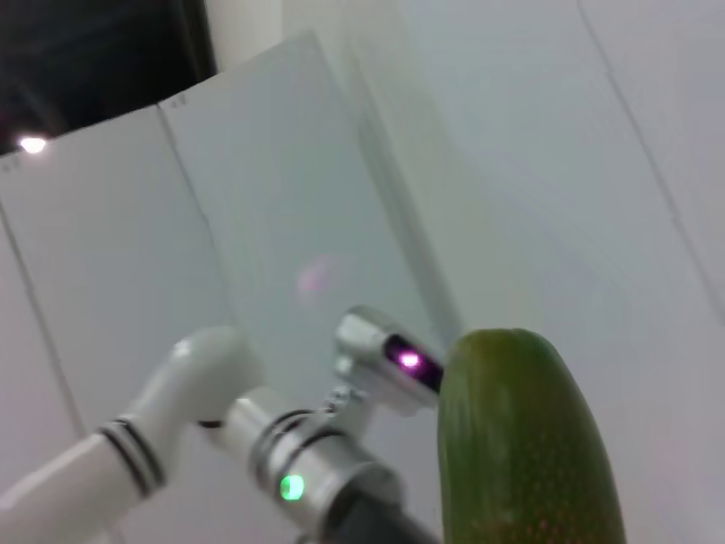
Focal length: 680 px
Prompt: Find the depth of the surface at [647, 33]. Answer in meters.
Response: 0.53 m

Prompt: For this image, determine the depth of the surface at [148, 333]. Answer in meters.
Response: 1.32 m

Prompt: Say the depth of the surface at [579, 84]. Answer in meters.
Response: 0.65 m

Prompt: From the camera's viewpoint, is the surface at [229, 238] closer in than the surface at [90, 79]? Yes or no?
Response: yes

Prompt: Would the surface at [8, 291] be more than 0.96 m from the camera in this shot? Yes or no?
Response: yes

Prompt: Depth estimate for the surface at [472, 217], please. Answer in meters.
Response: 1.03 m

